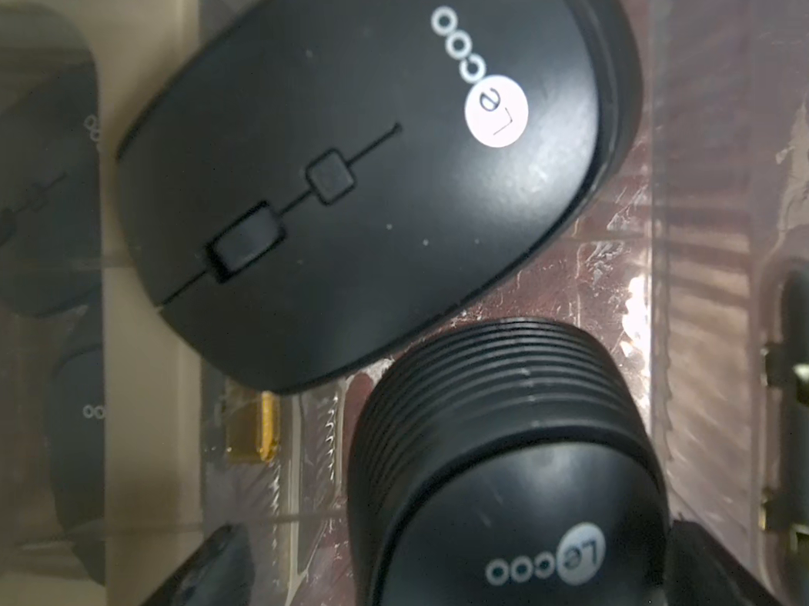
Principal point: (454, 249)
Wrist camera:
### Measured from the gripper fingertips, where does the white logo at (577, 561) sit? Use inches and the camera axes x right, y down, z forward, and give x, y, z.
(0.8, 0.0, -0.2)

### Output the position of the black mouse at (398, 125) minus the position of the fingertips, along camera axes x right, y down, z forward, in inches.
(-0.4, -2.7, -0.6)

